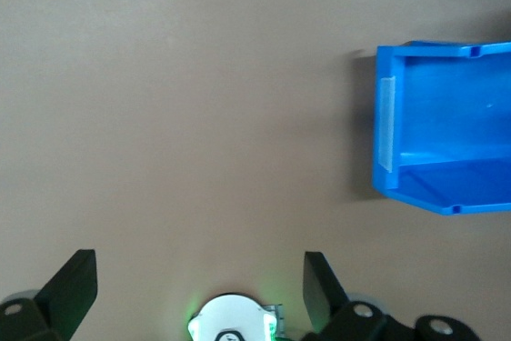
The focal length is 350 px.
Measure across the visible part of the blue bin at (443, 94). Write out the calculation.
Actual size ≈ 23.9 cm
Edge pixels: (441, 43), (441, 214)
Size in pixels = 214 - 43 = 171 px
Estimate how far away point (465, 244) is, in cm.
66.4
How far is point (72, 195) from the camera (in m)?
0.659
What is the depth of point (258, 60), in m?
0.574
